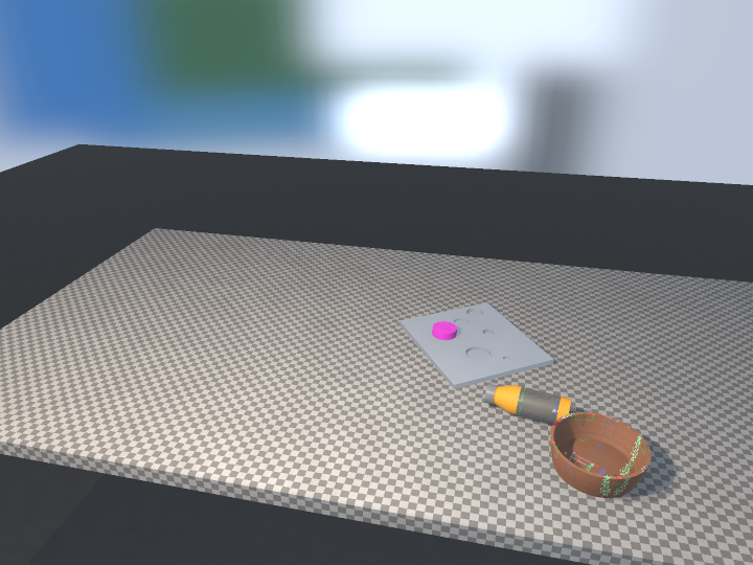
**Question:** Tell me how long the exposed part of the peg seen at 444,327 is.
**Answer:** About 13 millimetres.

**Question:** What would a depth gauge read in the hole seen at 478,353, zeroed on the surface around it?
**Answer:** About 6 millimetres.

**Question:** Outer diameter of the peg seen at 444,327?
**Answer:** About 45 millimetres.

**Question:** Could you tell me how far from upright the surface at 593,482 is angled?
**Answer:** About 10°.

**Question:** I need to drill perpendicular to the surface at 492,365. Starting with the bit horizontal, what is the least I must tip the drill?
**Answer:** About 89°.

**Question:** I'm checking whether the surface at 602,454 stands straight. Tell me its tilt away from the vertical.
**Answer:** About 90°.

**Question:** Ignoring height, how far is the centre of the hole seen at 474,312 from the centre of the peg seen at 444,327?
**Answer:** About 105 millimetres.

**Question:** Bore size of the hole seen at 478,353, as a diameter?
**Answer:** About 45 millimetres.

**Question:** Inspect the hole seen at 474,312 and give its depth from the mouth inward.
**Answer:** About 8 millimetres.

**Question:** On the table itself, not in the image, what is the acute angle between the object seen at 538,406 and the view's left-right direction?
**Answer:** About 24°.

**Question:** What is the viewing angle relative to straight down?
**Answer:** About 63°.

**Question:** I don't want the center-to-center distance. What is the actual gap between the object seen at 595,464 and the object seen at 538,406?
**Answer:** About 7 millimetres.

